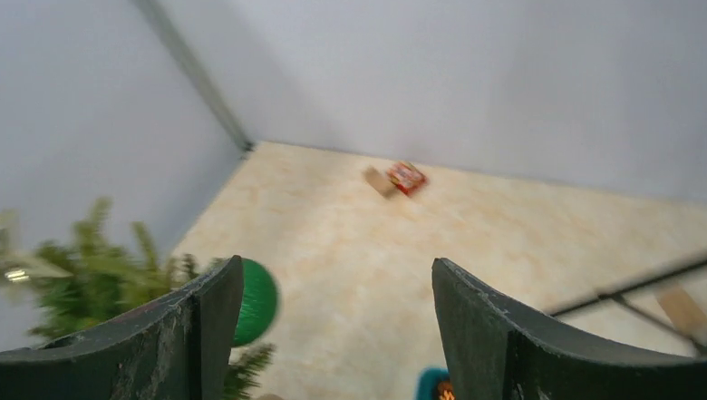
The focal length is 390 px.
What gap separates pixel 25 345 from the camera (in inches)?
27.75

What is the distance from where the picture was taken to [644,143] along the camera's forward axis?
1.758 ft

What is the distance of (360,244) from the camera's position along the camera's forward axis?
2.287 ft

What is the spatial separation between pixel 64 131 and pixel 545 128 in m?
0.817

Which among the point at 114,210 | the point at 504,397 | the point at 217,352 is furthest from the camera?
the point at 114,210

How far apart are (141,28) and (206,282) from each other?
849mm

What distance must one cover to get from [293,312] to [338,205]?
0.228 m

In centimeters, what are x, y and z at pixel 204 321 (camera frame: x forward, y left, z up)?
(10.4, 4.0, -3.3)

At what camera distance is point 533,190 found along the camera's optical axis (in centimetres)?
66.4

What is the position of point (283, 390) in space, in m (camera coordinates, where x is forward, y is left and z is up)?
(0.568, 0.104, -0.281)

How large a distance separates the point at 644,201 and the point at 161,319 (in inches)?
27.49

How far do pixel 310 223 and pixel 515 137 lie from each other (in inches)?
15.59

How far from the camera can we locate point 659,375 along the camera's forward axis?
0.149ft

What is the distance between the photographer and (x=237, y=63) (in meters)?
0.823

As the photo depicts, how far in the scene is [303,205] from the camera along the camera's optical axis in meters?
0.804

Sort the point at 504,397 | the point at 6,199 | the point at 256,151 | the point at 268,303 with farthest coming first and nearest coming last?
the point at 256,151 > the point at 6,199 > the point at 268,303 > the point at 504,397

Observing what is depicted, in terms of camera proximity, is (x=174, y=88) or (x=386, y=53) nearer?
(x=386, y=53)

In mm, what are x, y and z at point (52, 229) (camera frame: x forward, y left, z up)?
(706, 557, -54)

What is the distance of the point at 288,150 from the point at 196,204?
0.269 m

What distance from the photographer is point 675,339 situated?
46.6cm

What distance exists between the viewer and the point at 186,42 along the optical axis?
84.5cm

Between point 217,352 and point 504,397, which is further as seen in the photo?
point 217,352
